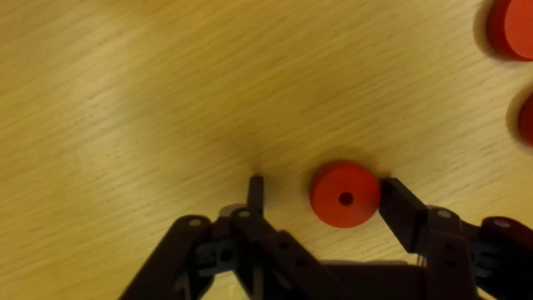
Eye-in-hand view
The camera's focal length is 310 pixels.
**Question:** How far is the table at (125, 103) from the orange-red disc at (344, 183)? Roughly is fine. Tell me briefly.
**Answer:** It comes to 12cm.

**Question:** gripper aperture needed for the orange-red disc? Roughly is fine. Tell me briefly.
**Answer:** Somewhere near 4cm.

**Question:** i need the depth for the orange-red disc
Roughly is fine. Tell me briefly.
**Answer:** 16cm or so.

